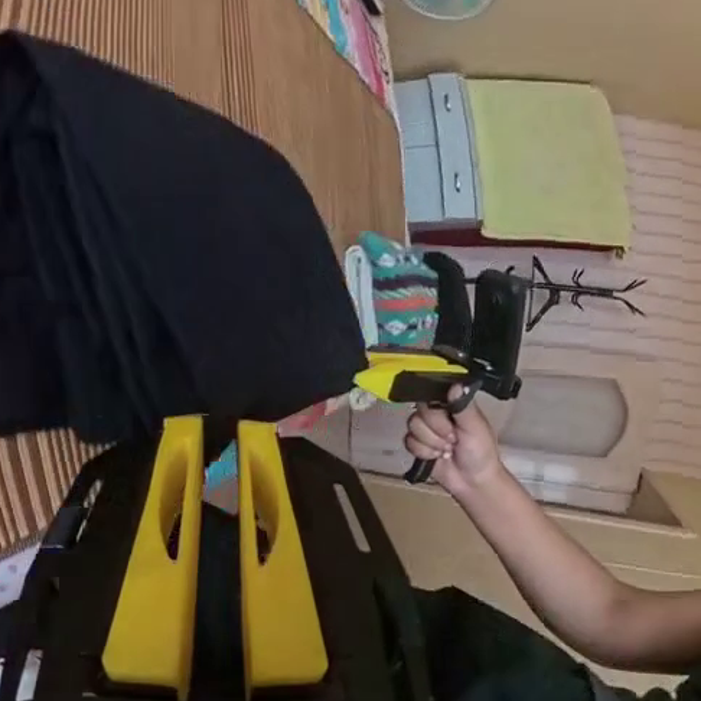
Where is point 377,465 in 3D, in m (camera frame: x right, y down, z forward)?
(0.242, 0.921, 3.273)

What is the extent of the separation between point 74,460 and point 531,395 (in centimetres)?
309.1

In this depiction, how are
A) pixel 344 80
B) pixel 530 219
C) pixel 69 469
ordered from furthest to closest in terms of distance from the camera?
pixel 530 219, pixel 344 80, pixel 69 469

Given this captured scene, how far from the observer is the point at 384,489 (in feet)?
8.372

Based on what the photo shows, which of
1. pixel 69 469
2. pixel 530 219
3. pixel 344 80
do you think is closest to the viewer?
pixel 69 469

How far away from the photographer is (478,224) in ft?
8.305

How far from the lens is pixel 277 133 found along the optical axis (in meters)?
0.633

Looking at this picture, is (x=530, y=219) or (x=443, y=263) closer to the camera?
(x=443, y=263)

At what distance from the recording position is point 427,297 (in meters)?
1.060

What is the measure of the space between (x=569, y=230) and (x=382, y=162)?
1.760 meters

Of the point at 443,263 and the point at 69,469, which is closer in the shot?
the point at 69,469

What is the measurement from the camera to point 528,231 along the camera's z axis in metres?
2.519

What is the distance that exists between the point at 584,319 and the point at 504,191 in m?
1.016

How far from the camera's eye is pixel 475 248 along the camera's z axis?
283.2 cm

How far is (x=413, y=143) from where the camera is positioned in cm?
248.8

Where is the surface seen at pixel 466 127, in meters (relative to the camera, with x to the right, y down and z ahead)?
(0.790, -1.387, 2.397)

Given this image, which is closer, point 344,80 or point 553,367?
point 344,80

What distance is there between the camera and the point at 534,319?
2.812m

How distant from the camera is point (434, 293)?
1113 mm

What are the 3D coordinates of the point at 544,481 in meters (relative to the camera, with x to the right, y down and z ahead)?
(1.549, 0.913, 2.940)

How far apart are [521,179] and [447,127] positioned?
1.780 feet

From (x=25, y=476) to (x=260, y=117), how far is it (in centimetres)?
59.7

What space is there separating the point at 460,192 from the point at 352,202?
68.79 inches
